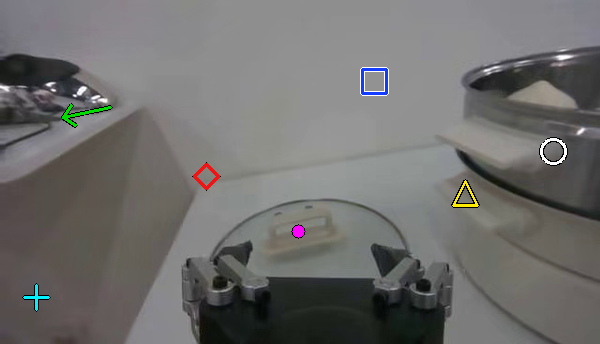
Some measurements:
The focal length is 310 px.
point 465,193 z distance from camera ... 0.285 meters.
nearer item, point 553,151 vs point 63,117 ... Point 553,151.
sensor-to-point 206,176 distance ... 0.703 meters.
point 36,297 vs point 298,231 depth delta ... 0.414 meters.
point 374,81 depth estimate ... 0.633 meters.
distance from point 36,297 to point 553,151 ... 1.137 meters.
